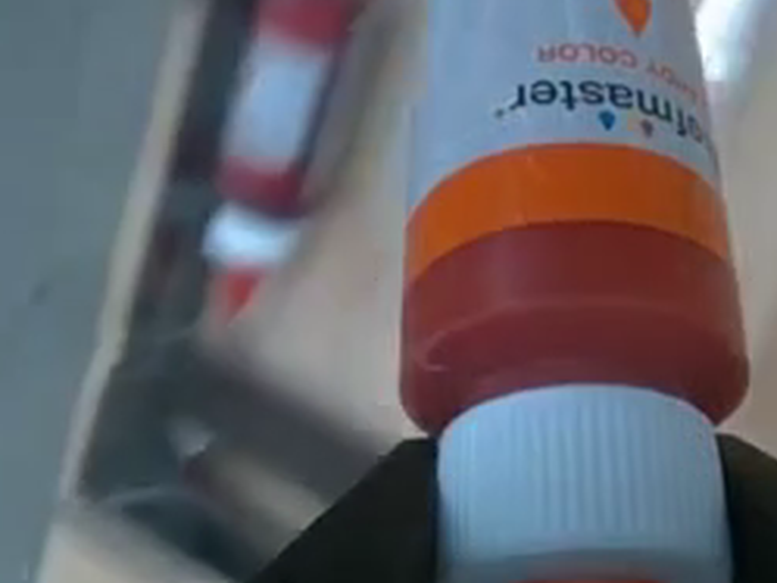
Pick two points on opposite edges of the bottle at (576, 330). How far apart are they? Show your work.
True size ~ 3.3 cm
Opposite edges: (404, 330), (741, 330)
Size in pixels = 741 - 404 = 337 px
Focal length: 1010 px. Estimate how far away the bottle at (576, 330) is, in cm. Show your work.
Depth = focal length * true size / size in pixels = 1010 * 3.3 / 337 = 9.9 cm
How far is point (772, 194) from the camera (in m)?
0.297
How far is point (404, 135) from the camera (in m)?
0.341
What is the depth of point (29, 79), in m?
1.618
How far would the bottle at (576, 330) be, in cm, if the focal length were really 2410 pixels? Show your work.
Depth = focal length * true size / size in pixels = 2410 * 3.3 / 337 = 23.6 cm
